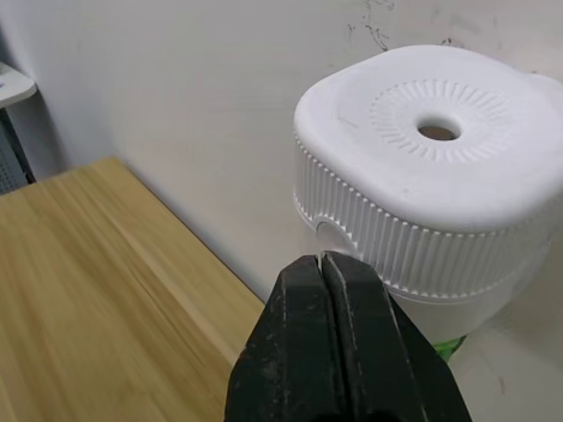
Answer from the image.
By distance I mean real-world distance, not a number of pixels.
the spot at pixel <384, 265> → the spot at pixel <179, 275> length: 37 cm
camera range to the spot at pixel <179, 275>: 44 cm
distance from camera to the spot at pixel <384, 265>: 9 cm
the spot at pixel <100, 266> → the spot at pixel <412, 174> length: 42 cm
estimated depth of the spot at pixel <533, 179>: 9 cm
